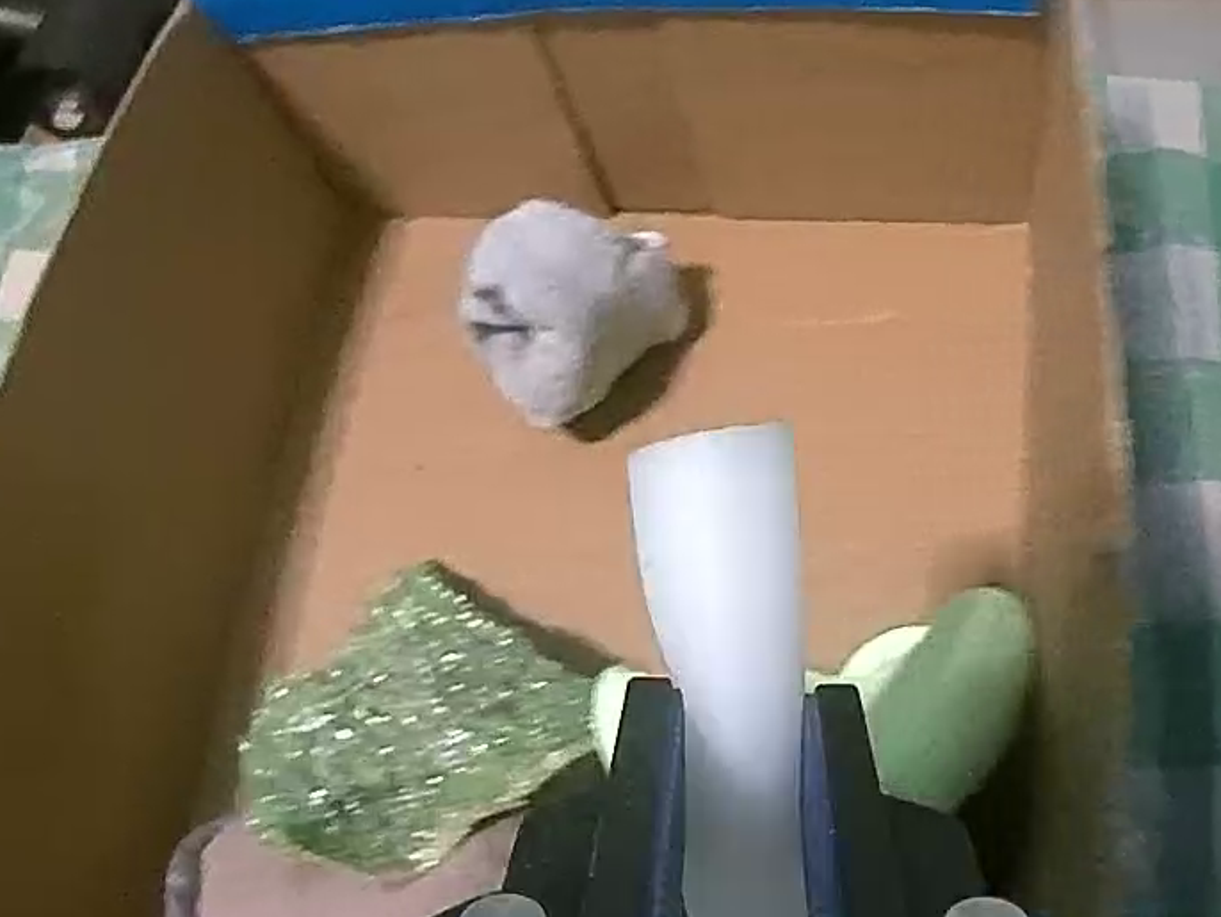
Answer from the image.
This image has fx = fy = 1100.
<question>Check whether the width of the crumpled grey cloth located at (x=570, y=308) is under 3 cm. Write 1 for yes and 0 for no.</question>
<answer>0</answer>
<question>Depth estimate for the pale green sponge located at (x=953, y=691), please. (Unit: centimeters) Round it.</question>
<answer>roughly 21 cm</answer>
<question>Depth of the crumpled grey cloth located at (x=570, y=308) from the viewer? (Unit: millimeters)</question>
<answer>roughly 261 mm</answer>
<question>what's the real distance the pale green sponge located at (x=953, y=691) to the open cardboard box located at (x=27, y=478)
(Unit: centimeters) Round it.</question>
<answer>roughly 21 cm</answer>
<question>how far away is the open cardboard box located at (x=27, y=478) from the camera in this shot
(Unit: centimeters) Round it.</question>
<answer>roughly 21 cm</answer>
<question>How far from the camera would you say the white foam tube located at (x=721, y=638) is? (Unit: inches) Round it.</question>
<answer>roughly 5 in</answer>
